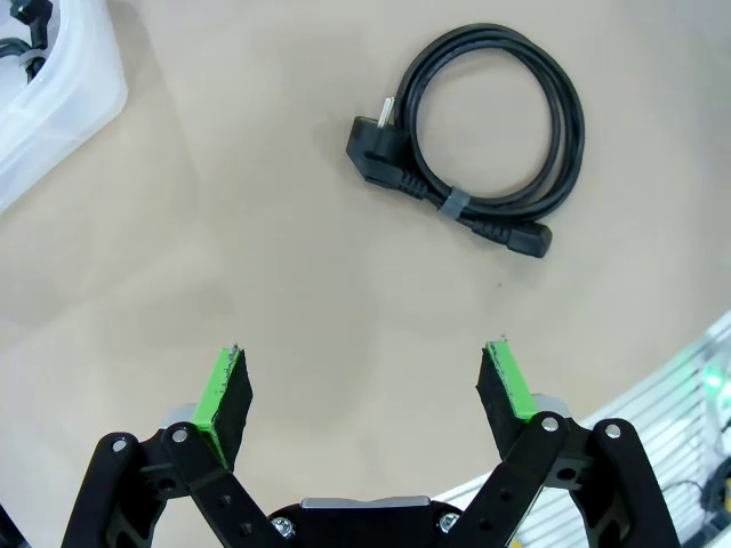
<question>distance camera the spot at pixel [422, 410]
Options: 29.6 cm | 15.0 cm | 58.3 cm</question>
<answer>29.6 cm</answer>
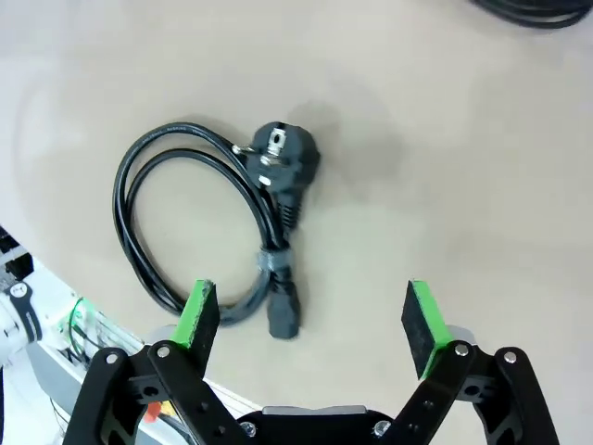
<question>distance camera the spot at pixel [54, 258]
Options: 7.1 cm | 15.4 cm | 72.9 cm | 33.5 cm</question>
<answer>33.5 cm</answer>
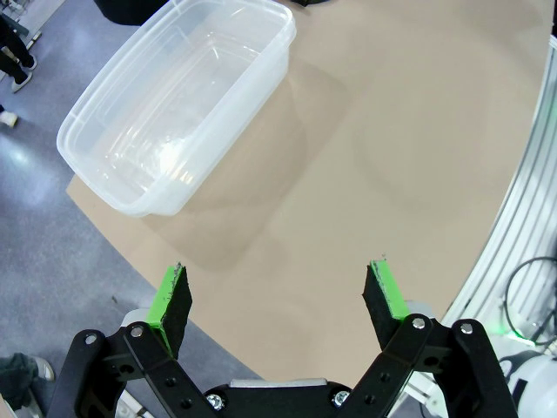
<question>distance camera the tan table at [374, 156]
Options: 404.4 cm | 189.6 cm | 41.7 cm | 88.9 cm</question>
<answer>41.7 cm</answer>
